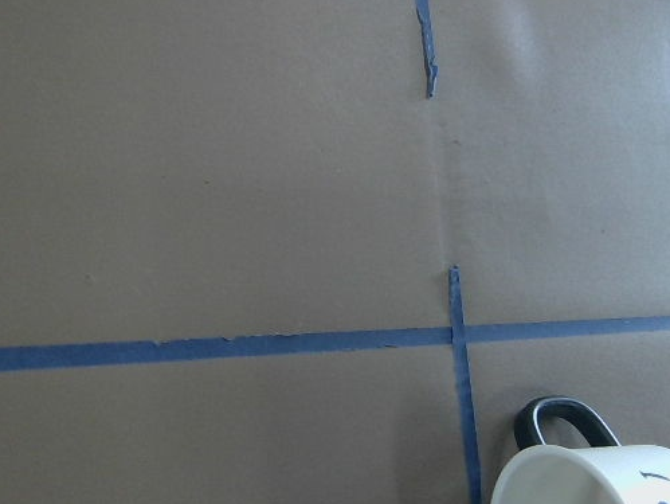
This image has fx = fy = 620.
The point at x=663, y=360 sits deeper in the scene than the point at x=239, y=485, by 16.7 centimeters.
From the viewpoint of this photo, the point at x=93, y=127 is 31.6 centimeters away.
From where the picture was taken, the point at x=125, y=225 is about 31.4 centimeters away.
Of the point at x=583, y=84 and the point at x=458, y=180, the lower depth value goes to the point at x=458, y=180.
